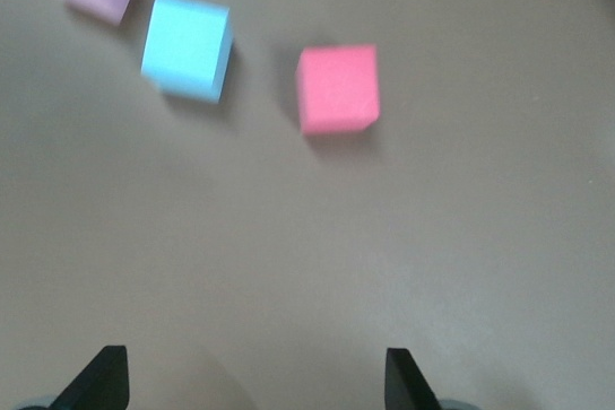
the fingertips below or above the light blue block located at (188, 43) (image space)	below
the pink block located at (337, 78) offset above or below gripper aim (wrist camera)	5.9 inches up
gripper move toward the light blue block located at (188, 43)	2.6 inches to the left, 6.9 inches up, 7.9 inches forward
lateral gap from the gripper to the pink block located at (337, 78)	2.1 inches to the right
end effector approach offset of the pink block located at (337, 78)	8.1 inches
